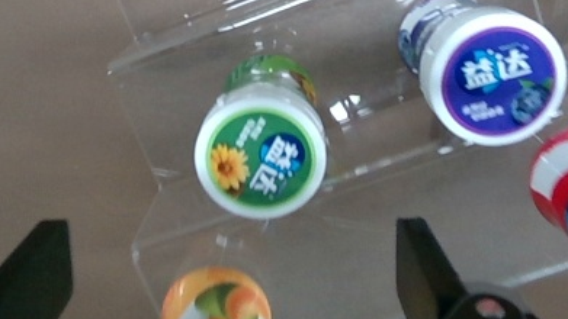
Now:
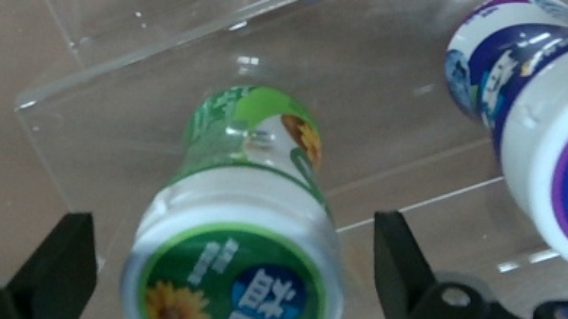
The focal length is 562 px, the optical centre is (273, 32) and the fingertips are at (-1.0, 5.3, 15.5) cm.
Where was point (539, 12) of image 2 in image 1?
[454, 1]
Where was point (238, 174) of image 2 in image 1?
[264, 86]
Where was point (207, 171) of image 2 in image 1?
[245, 86]
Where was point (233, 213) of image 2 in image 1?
[262, 103]
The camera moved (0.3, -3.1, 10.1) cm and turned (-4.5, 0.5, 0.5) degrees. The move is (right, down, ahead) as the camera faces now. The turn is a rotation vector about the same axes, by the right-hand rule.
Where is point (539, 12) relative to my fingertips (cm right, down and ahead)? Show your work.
Same point in image 1: (454, 1)
Lens distortion: small
Without the rotation = (454, 1) rotated by (4.5, -0.5, -0.5) degrees = (449, -45)
Parallax in x = 449 - 539 = -90 px
Pixels from centre = 449 - 273 = 176 px
Depth = (focal length · move right - pixels from centre · move ahead) / parallax = (562 · 0.3 - 176 · 10.1) / (-90) = (168.6 - 1777.6) / (-90) = -1609 / (-90) = 17.9 cm
Right of the camera = (x - centre x) · depth / focal length = (539 - 273) · 17.9 / 562 = 8.5 cm
Down from the camera = (y - centre y) · depth / focal length = (12 - 32) · 17.9 / 562 = -0.6 cm
From the fingertips = (right, down, depth) - fingertips = (8.5, -0.6, 17.9) - (-1.0, 5.3, 15.5) = (9.5, -5.9, 2.4) cm
Is that point where the fingertips would close? no
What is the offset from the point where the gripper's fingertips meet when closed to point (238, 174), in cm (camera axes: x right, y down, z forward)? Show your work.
Same point in image 1: (264, 86)
Lens distortion: small
Without the rotation = (264, 86) rotated by (4.5, -0.5, -0.5) degrees = (259, 42)
Parallax in y = 42 - 174 = -132 px
Pixels from centre = 42 - 32 = 10 px
Depth = (focal length · move down - pixels from centre · move ahead) / parallax = (562 · (-3.1) - 10 · 10.1) / (-132) = (-1742.2 - 101) / (-132) = -1843.2 / (-132) = 14.0 cm
Right of the camera = (x - centre x) · depth / focal length = (238 - 273) · 14.0 / 562 = -0.9 cm
Down from the camera = (y - centre y) · depth / focal length = (174 - 32) · 14.0 / 562 = 3.5 cm
From the fingertips = (right, down, depth) - fingertips = (-0.9, 3.5, 14.0) - (-1.0, 5.3, 15.5) = (0.1, -1.8, -1.5) cm
Is that point where the fingertips would close? no
